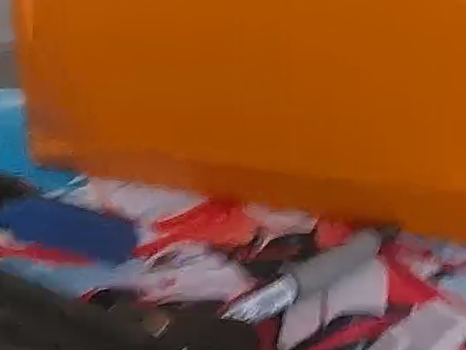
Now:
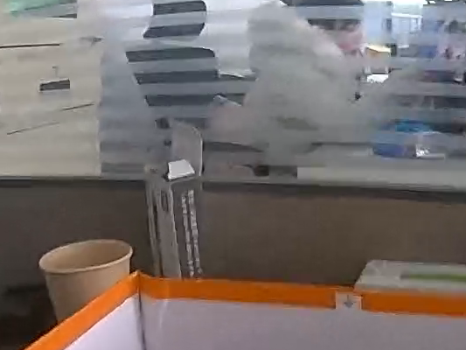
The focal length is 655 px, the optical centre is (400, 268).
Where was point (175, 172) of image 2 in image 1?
out of view
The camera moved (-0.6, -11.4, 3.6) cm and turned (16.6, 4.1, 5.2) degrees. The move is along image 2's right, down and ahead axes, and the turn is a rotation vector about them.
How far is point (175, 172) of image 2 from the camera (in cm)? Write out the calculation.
Same point in image 1: out of view, so can't triangulate
Depth ≈ 46.7 cm
